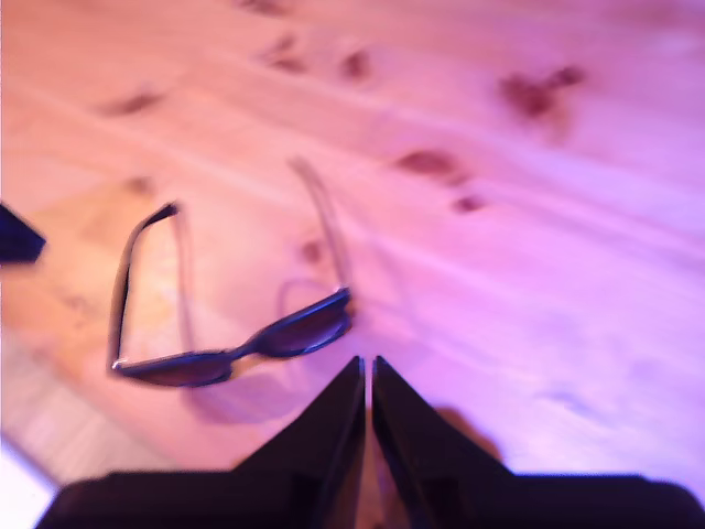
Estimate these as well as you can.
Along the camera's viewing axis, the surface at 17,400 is 340 millimetres out.
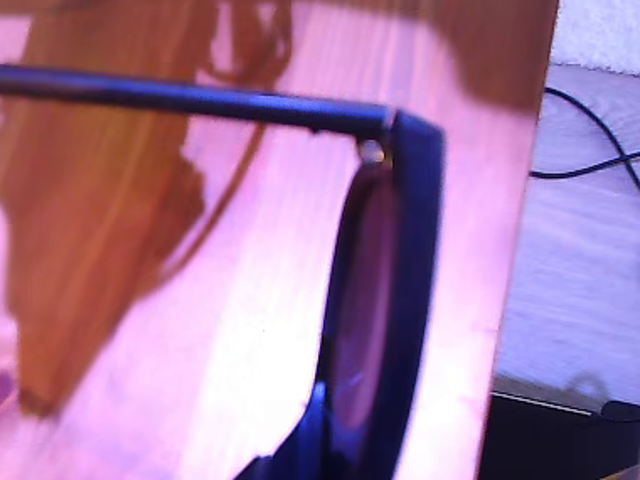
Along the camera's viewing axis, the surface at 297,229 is 255 millimetres out.
